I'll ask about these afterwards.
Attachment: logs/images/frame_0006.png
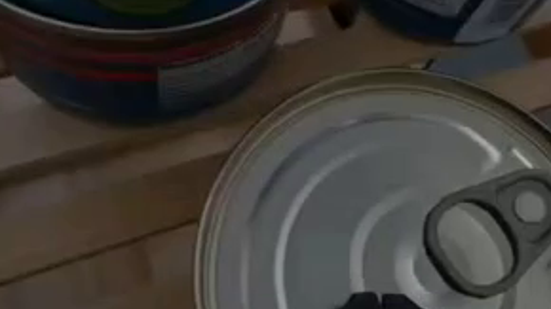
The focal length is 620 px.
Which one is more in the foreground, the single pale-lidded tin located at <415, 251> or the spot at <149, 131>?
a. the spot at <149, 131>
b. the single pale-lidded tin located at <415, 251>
b
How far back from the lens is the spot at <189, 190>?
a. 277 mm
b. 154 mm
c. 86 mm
b
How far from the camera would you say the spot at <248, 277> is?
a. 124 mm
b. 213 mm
a
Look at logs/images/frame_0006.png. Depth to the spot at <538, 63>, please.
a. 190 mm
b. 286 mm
a
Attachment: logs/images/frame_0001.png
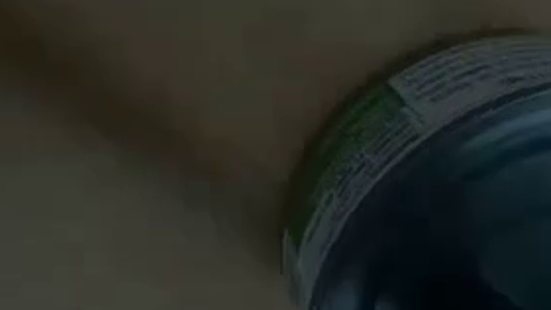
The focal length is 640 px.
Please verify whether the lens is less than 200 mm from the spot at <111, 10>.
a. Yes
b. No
a
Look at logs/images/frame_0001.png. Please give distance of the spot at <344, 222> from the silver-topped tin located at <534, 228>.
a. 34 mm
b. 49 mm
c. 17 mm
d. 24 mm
a
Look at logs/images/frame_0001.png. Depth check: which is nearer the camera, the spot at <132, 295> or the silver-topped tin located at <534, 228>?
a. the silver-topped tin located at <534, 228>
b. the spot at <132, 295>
a
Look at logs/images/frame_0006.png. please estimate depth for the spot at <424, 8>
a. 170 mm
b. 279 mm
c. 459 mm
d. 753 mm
a
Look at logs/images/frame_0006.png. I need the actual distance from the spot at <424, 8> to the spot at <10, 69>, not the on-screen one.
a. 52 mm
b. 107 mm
b
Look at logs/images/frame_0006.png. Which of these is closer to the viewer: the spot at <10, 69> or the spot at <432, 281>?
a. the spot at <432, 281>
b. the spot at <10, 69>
a
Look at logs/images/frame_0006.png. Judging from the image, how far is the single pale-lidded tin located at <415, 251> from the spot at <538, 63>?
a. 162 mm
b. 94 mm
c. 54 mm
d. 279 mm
b
